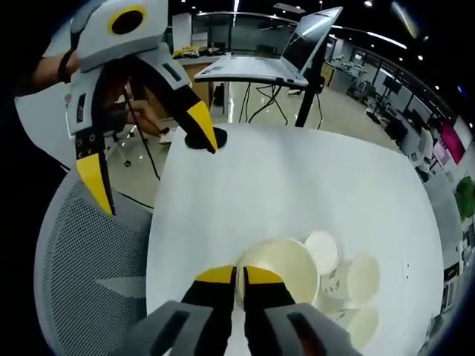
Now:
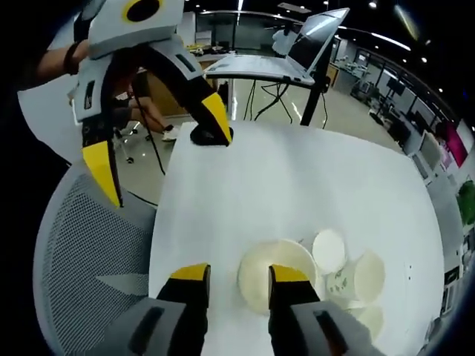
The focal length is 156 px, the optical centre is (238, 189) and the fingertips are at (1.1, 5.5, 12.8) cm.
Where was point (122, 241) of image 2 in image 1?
[120, 245]
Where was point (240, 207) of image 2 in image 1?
[234, 210]
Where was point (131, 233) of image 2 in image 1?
[128, 237]
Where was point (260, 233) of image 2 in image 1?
[255, 234]
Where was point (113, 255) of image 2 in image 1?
[111, 258]
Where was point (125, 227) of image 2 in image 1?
[122, 231]
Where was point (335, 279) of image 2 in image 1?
[329, 280]
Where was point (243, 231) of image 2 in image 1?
[237, 233]
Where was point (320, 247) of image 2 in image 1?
[313, 248]
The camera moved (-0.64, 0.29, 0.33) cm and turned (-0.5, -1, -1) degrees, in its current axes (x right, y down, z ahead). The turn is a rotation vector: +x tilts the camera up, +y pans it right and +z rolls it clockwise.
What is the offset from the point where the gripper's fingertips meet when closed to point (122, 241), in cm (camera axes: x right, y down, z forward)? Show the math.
Same point in image 1: (120, 245)
Lens distortion: too large to triangulate
Estimated depth ~ 19.8 cm
Right of the camera ~ -19.3 cm
Down from the camera ~ 8.7 cm
From the fingertips = (right, down, depth) - fingertips = (-19.3, 8.7, 19.8) - (1.1, 5.5, 12.8) = (-20.4, 3.2, 7.0) cm
Would the fingertips close on that exact spot? no
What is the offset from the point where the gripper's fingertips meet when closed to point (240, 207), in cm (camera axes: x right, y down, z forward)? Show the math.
Same point in image 1: (234, 210)
Lens distortion: small
Corrected for the turn = (234, 210) rotated by (0.5, 1, 1) degrees = (236, 209)
Shift in x = 236 - 240 = -4 px, too small to triangulate
Estimated depth ~ 26.5 cm
Right of the camera ~ 0.5 cm
Down from the camera ~ 3.0 cm
From the fingertips = (right, down, depth) - fingertips = (0.5, 3.0, 26.5) - (1.1, 5.5, 12.8) = (-0.6, -2.5, 13.7) cm
Would the fingertips close on that exact spot? no
